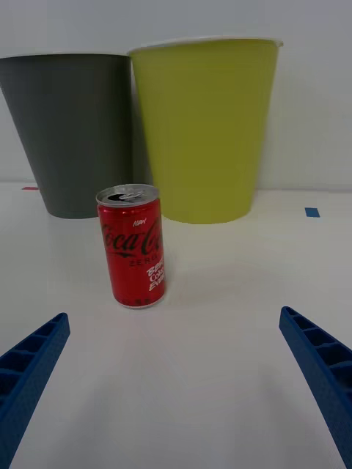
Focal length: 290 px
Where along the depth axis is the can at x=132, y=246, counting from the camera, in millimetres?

229

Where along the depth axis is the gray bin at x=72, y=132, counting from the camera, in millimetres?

396

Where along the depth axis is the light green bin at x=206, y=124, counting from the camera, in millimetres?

349

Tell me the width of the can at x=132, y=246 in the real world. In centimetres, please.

4.9

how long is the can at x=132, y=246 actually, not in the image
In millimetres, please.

110

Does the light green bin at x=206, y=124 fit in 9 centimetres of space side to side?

no

